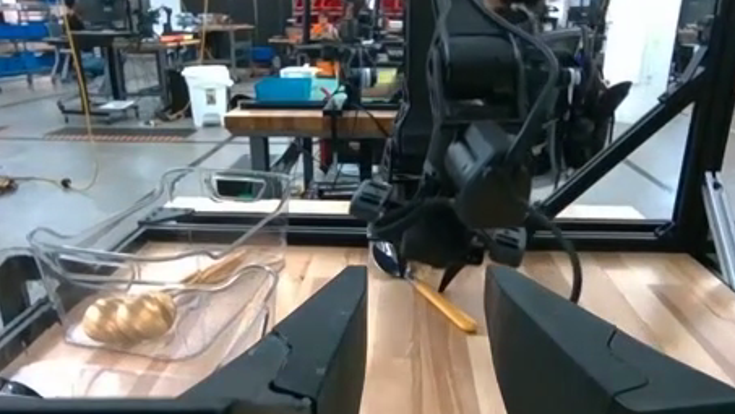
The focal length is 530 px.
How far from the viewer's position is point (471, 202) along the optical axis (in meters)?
0.41

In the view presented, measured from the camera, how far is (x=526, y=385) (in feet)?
0.27

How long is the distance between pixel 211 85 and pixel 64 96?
1.60 meters

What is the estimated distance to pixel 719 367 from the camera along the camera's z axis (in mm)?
465

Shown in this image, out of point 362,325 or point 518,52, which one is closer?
point 362,325

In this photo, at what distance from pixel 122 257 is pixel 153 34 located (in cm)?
511.3

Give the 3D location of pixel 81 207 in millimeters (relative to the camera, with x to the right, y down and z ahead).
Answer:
(-1760, -1, 3276)

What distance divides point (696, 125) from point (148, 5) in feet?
17.37

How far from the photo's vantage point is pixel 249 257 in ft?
2.16

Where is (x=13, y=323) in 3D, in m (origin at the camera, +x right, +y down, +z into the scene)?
(-0.335, 0.111, 0.505)

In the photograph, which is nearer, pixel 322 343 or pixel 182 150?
pixel 322 343

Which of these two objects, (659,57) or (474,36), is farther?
(659,57)

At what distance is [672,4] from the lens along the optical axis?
459.3 cm

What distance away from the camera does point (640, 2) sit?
4602mm

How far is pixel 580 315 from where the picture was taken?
0.261 ft

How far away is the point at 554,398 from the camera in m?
0.07

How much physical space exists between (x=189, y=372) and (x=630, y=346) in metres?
0.46

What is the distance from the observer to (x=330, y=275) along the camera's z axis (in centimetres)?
64.0

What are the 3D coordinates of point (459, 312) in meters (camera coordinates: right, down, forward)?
(0.096, 0.110, 0.546)

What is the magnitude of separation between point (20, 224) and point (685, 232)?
3.34 metres

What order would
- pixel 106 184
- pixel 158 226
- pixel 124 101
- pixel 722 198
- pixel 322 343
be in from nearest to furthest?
pixel 322 343 → pixel 722 198 → pixel 158 226 → pixel 106 184 → pixel 124 101

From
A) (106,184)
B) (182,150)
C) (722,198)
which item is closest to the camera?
(722,198)

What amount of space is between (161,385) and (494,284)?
0.42m
